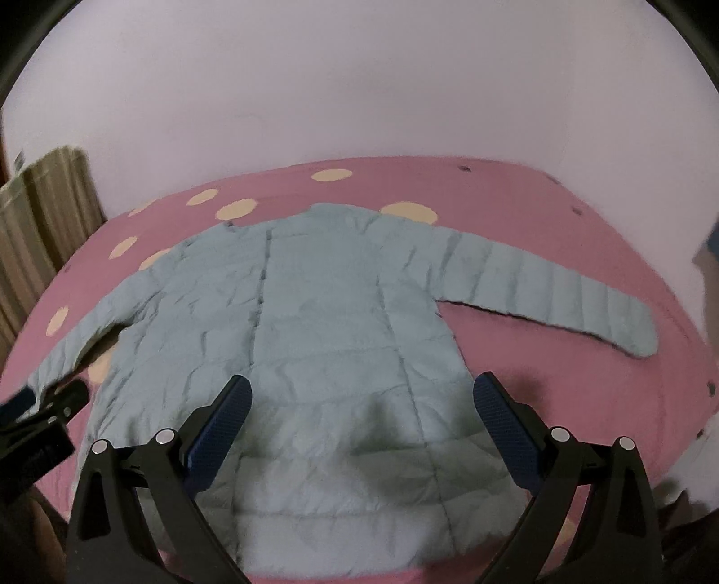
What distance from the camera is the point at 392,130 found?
0.681 m

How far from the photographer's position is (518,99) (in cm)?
57.3

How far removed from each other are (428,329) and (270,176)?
0.668 m

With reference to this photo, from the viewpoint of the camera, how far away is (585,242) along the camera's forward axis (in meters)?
0.414

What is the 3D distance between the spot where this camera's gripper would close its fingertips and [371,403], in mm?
111

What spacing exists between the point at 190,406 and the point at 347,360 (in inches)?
6.52

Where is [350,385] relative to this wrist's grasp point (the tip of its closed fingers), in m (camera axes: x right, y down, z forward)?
(-0.012, 0.045, 0.110)

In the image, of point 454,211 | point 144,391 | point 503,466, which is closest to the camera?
point 503,466

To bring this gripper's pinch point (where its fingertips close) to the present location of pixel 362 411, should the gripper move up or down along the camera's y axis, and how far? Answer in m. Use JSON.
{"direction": "down", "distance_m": 0.063}

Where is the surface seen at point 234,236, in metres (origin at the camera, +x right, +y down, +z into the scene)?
(-0.232, -0.108, 0.442)

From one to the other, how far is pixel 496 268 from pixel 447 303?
0.333 feet

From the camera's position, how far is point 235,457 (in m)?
0.183

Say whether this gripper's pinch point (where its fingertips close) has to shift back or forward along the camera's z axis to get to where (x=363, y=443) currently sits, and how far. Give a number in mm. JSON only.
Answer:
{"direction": "forward", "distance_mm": 68}

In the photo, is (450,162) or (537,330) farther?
(450,162)

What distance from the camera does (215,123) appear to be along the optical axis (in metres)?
0.613

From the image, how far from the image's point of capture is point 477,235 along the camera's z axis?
1.326 ft

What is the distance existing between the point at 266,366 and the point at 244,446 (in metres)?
0.085

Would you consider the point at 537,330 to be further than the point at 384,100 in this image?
No

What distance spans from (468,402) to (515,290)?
179 mm

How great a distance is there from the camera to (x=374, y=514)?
15.2 centimetres

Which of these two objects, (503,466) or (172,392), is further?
(172,392)

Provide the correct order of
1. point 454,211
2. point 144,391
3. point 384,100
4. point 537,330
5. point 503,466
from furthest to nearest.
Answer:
1. point 384,100
2. point 454,211
3. point 537,330
4. point 144,391
5. point 503,466

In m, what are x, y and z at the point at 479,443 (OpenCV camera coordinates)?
(0.097, 0.123, 0.187)

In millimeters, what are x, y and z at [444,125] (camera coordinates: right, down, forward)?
(242, -510, 664)

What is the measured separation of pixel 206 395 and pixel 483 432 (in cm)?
25.6

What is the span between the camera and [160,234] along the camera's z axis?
53.3cm

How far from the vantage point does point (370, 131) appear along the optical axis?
68.4 centimetres
